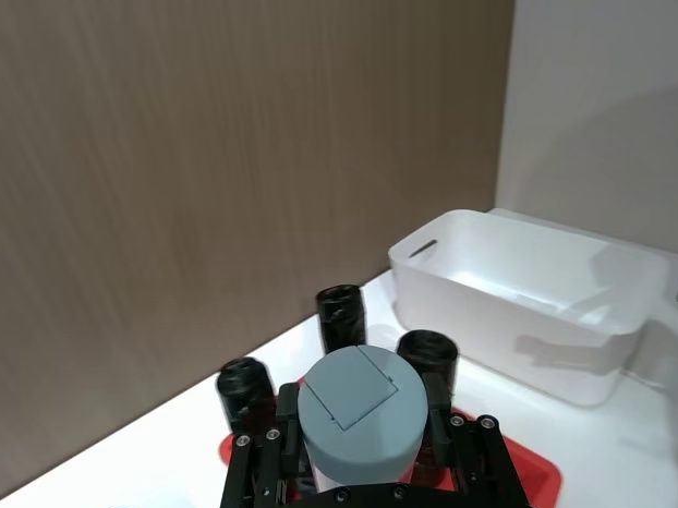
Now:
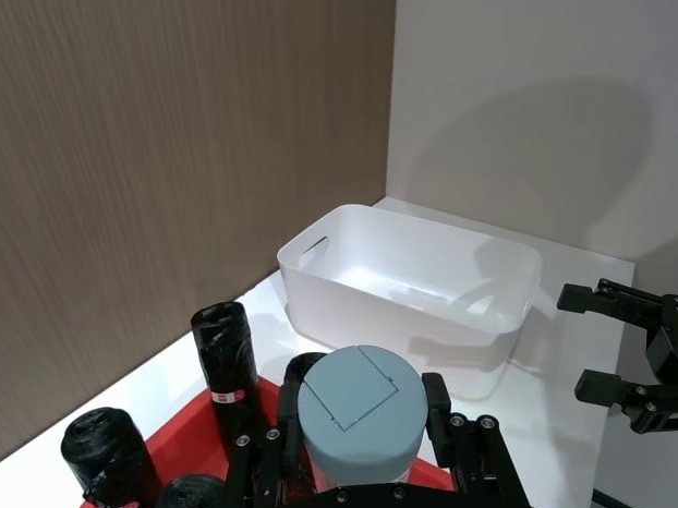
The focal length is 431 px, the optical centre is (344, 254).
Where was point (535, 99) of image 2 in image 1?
[668, 102]
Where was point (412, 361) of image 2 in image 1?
[518, 360]
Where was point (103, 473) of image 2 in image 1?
[246, 408]
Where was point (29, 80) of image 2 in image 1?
[204, 98]
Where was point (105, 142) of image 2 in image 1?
[252, 147]
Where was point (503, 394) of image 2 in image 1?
[617, 403]
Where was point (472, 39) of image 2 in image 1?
[595, 45]
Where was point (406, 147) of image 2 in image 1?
[519, 157]
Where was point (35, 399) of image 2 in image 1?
[186, 358]
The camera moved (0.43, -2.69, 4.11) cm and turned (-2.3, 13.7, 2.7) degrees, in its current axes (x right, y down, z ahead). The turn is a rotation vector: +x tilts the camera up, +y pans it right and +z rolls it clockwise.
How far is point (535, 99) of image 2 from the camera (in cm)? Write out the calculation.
Same point in image 1: (668, 102)
Lens distortion: small
With the camera's turn undone = (668, 102) rotated by (2.3, -13.7, -2.7) degrees = (526, 92)
Disparity in x = 526 − 535 = -9 px, too small to triangulate
Depth by eye ≈ 70.2 cm
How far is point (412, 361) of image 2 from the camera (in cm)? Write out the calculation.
Same point in image 1: (518, 360)
Lens distortion: small
With the camera's turn undone = (518, 360) rotated by (2.3, -13.7, -2.7) degrees = (410, 330)
Disparity in y = 330 − 361 = -31 px
Pixels from centre = 330 − 254 = 76 px
Depth = (focal length × move down − pixels from centre × move ahead) ÷ disparity = (431 × (-2.69) − 76 × 4.11) ÷ (-31) = (-1159.39 − 312.36) ÷ (-31) = -1471.75 ÷ (-31) = 47.5 cm
